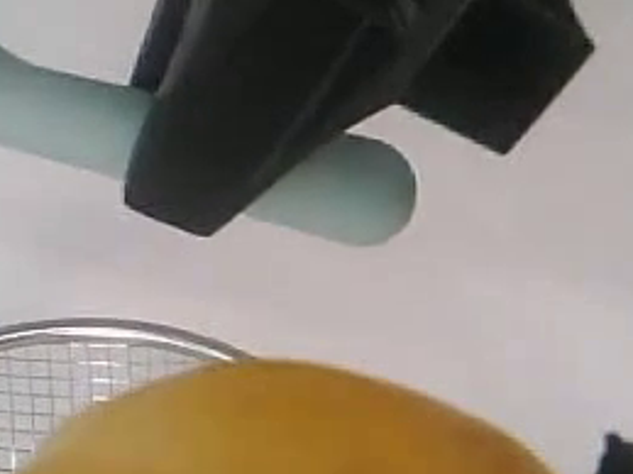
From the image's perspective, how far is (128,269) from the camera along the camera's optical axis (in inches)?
18.37

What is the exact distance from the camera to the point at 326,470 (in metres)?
0.092

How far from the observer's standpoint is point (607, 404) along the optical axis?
0.425 m

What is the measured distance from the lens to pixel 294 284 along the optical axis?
0.464 m

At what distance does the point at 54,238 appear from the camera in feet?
1.561

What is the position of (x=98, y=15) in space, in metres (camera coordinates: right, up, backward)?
(-0.107, 0.109, -0.585)

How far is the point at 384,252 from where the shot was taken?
476 millimetres

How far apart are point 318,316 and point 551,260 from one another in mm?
95

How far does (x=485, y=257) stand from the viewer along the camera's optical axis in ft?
1.552

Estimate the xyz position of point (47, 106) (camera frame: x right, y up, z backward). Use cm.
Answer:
(-4.4, 2.1, -19.5)

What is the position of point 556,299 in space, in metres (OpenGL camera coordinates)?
(0.090, -0.023, -0.459)

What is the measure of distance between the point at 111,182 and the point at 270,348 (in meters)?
0.110

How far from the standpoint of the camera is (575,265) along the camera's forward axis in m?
0.471

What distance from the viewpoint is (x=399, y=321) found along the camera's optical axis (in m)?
0.451
